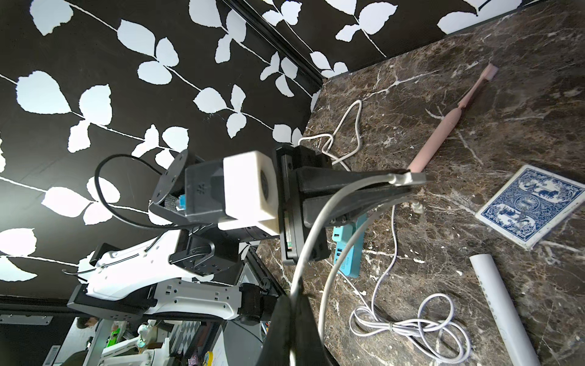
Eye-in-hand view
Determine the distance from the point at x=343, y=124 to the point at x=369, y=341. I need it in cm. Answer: Approximately 53.2 cm.
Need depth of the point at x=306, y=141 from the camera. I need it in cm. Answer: Approximately 79.8 cm.
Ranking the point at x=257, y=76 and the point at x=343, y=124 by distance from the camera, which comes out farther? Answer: The point at x=257, y=76.
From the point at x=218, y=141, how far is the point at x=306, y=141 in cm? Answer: Approximately 32.6 cm.
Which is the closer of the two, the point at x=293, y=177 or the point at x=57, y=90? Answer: The point at x=293, y=177.
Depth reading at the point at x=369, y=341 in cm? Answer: Approximately 38.2 cm.
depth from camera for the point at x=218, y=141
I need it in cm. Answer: Approximately 73.1 cm.
